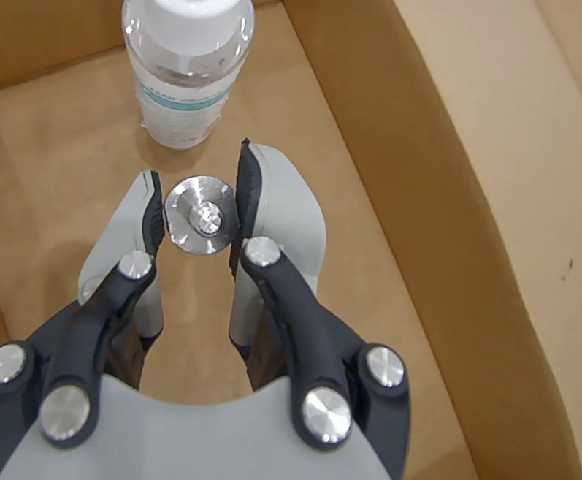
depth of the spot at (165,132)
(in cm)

approximately 14.4 centimetres

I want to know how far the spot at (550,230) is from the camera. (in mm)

approximately 185 millimetres

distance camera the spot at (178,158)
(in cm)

approximately 17.7 centimetres

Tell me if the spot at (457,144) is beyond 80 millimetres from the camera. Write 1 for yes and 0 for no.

1

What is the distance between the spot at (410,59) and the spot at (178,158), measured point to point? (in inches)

approximately 4.7 inches

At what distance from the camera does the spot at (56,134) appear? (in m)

approximately 0.156 metres

